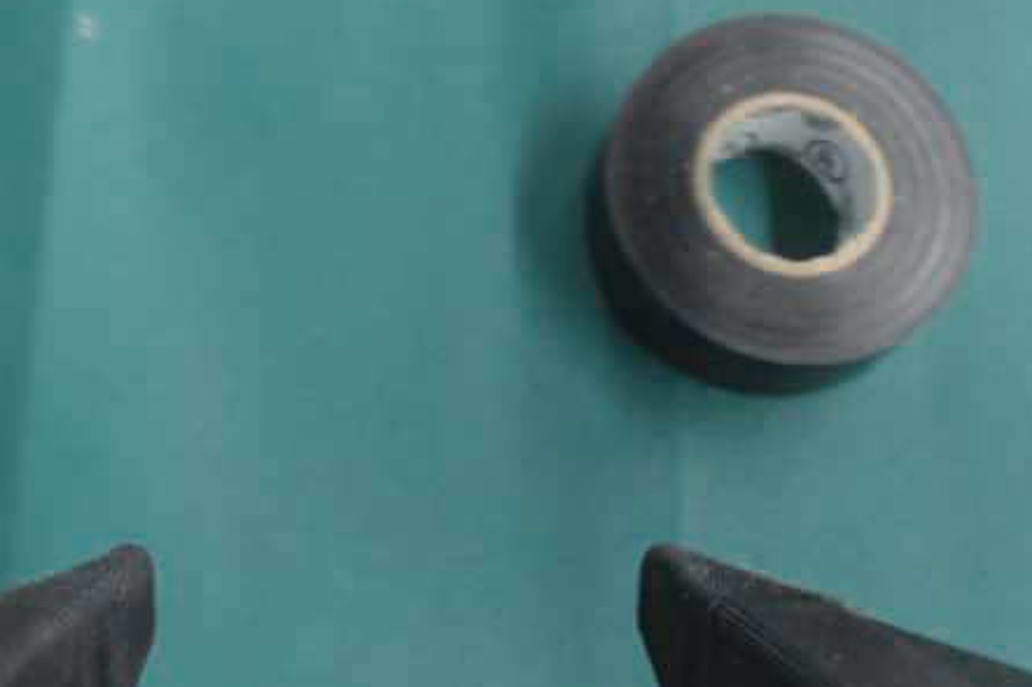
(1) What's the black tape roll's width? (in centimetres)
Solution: 7.1 cm
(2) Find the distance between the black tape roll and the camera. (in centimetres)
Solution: 27.9 cm
